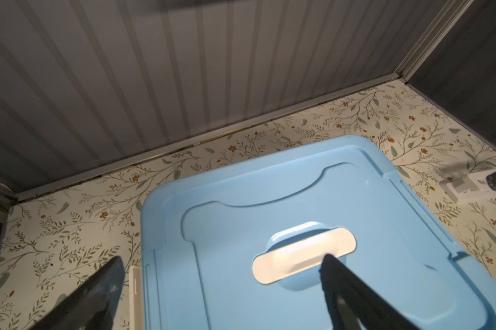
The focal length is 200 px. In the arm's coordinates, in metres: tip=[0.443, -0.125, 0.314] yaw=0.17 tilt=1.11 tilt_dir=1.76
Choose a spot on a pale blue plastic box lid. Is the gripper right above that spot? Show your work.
Pale blue plastic box lid: at (212, 217)
Going straight down, the gripper lands at: (223, 291)
Gap right in the image ≈ -0.012 m
Gap up in the image ≈ 0.067 m
Image right, in the arm's axes = (cos(yaw), sin(yaw)) = (cos(0.17), sin(0.17)) = (0.986, 0.169)
Image up, in the arm's axes = (-sin(yaw), cos(yaw)) = (-0.169, 0.986)
Move = gap right · image right + gap up · image up = -0.012 · (0.986, 0.169) + 0.067 · (-0.169, 0.986) = (-0.023, 0.064) m
New position = tip + move = (0.443, -0.125) + (-0.023, 0.064) = (0.420, -0.061) m
Length of the move = √((-0.023)² + 0.064²) = 0.068 m
Lined up (within 0.02 m)? 0.068 ≥ 0.02, so no
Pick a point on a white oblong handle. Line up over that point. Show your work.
White oblong handle: at (281, 263)
Going straight down, the gripper lands at: (223, 291)
Gap right in the image ≈ 0.058 m
Gap up in the image ≈ 0.021 m
Image right, in the arm's axes = (cos(yaw), sin(yaw)) = (cos(0.17), sin(0.17)) = (0.986, 0.169)
Image up, in the arm's axes = (-sin(yaw), cos(yaw)) = (-0.169, 0.986)
Move = gap right · image right + gap up · image up = 0.058 · (0.986, 0.169) + 0.021 · (-0.169, 0.986) = (0.054, 0.031) m
New position = tip + move = (0.443, -0.125) + (0.054, 0.031) = (0.497, -0.094) m
Length of the move = √(0.054² + 0.031²) = 0.062 m
Lined up already (within 0.02 m)? 0.062 ≥ 0.02, so no
